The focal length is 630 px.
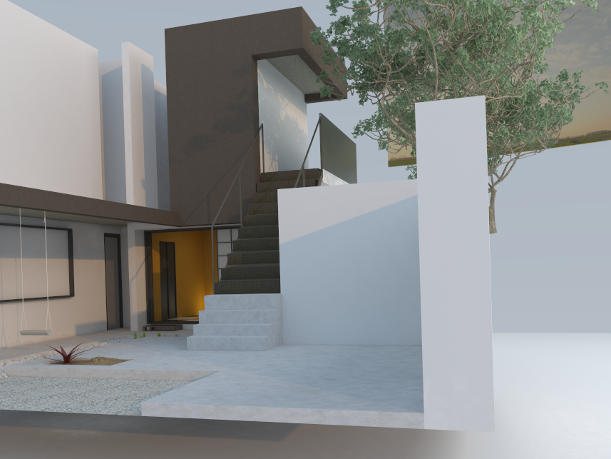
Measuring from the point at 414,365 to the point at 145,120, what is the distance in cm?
878

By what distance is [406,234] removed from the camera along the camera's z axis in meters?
8.62

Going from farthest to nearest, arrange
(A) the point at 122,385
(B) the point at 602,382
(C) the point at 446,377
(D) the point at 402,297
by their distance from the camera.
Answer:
(B) the point at 602,382 → (D) the point at 402,297 → (A) the point at 122,385 → (C) the point at 446,377

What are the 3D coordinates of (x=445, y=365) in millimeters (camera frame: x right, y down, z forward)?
(1006, 975, 4477)

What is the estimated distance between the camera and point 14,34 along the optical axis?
35.6ft

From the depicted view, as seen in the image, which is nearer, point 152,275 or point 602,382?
point 602,382

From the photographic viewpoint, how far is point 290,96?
1397 centimetres

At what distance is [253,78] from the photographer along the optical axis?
1177 cm

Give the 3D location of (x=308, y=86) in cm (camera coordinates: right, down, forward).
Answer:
(6, -320, 1438)

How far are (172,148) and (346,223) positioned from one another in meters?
4.71

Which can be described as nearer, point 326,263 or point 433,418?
point 433,418

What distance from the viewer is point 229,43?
11853mm

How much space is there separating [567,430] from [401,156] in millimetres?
17150

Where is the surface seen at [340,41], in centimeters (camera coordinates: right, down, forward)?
(59, -321, 1104)

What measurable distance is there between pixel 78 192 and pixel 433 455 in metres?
8.94

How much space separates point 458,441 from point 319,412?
238 cm

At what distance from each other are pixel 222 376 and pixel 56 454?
6.23ft

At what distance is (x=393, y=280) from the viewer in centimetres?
864

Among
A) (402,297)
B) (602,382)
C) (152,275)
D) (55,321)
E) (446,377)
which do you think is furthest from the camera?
(152,275)

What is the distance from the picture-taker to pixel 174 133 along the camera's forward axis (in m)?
12.1

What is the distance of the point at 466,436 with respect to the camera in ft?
21.6

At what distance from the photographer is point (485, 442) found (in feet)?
20.9

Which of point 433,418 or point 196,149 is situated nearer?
point 433,418
